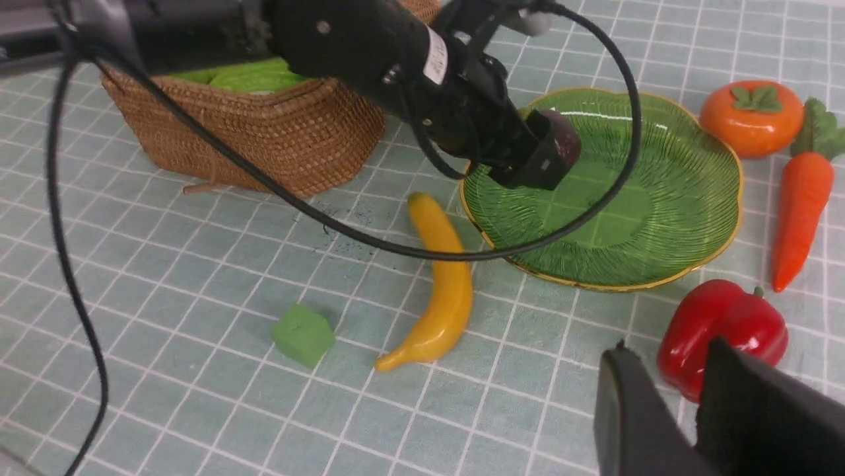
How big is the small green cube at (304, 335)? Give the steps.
Real size ≈ 4.7 cm
Endpoints: (281, 317), (325, 352)
Size in the image = √((325 - 281)² + (352 - 317)²) = 56 px
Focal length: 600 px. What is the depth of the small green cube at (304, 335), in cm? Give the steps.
Distance = focal length × real size / size in the image = 600 × 4.7 / 56 = 50.4 cm
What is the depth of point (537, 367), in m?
0.488
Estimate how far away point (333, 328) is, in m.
0.533
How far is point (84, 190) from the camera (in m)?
0.685
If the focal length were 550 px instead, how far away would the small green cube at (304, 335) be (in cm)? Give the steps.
Distance = focal length × real size / size in the image = 550 × 4.7 / 56 = 46.2 cm
